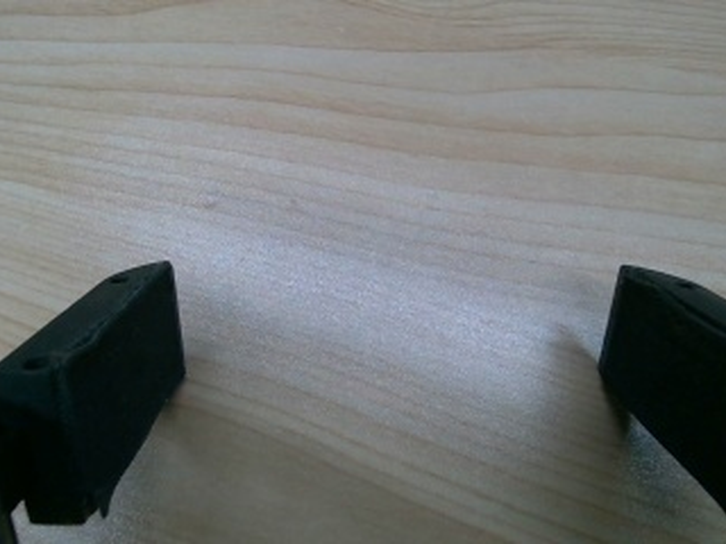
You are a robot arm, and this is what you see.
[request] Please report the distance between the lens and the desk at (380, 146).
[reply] 127mm
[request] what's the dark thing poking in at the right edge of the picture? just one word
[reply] gripper
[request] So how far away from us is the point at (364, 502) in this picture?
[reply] 89mm
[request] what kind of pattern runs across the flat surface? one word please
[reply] woodgrain
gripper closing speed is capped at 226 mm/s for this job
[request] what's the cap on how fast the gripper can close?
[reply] the gripper's closing speed is capped at 226 mm/s.
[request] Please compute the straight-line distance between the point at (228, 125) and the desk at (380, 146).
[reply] 40mm
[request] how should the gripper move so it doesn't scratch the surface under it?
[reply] keep the fingertips slightly above the surface and avoid dragging them across it.
